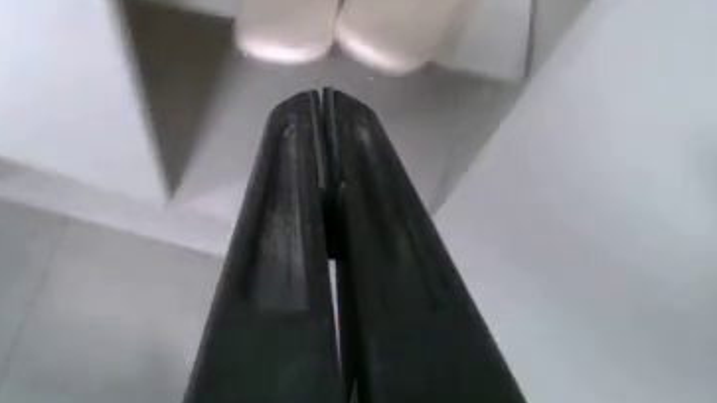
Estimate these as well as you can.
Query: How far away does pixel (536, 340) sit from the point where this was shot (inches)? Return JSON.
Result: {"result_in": 28.8}
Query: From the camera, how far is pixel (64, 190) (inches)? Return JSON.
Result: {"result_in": 29.7}
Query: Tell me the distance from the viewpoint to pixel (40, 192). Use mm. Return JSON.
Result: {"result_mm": 753}
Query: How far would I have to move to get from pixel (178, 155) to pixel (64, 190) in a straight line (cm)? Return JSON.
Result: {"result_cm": 19.7}
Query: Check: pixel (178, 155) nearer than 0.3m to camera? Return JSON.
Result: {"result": false}
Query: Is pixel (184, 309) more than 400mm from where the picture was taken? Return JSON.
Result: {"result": true}
